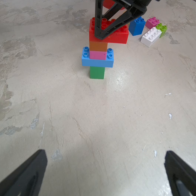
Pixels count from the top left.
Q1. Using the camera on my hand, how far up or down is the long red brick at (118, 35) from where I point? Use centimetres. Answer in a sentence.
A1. The vertical component of the long red brick at (118, 35)'s offset from the gripper axis, in the wrist image, is 6.6 cm up.

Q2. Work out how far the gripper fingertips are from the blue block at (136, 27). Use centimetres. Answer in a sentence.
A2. From the end effector fingertips to the blue block at (136, 27) it is 34.9 cm.

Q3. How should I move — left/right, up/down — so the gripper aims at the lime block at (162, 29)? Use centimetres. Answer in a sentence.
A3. To center the lime block at (162, 29) on the tool axis, the gripper moves 16.8 cm to the right and 6.2 cm up.

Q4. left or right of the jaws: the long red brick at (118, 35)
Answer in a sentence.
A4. To center on the long red brick at (118, 35), the arm must translate right.

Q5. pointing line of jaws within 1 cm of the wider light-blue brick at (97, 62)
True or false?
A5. false

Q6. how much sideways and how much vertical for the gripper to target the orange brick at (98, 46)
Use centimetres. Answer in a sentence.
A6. The alignment correction needed for the orange brick at (98, 46) in the gripper's frame is 1.6 cm to the left and 4.8 cm up.

